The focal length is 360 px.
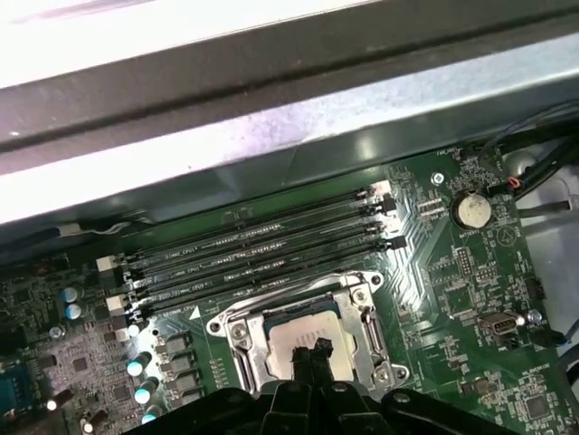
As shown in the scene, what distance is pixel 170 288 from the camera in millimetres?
198

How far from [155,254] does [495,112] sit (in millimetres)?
181

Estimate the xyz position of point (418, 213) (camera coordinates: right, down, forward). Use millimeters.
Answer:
(77, -5, 212)

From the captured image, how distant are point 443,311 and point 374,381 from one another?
58mm

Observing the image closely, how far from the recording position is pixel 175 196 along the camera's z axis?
159 millimetres

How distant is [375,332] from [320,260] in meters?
0.051

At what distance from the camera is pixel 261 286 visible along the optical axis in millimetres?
202

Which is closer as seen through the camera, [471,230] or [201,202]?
[201,202]

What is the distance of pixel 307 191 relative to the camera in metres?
0.206

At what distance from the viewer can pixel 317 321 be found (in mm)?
197

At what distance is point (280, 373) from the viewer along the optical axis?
0.642ft

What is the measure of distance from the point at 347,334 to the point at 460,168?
0.120m

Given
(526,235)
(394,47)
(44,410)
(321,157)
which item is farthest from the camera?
(526,235)

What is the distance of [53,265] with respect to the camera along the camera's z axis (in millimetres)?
195

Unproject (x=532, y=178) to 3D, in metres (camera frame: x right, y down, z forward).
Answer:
(0.156, -0.028, 0.227)

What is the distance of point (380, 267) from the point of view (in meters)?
0.209

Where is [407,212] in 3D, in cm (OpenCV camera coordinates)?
(7.0, -0.6, 21.2)

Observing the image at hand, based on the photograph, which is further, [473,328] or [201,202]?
[473,328]

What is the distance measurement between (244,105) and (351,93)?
17mm

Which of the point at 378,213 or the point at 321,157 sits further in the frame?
the point at 378,213

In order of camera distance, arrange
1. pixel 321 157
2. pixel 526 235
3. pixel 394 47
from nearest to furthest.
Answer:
1. pixel 394 47
2. pixel 321 157
3. pixel 526 235

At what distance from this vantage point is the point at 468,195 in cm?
20.8

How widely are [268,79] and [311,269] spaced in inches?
6.23
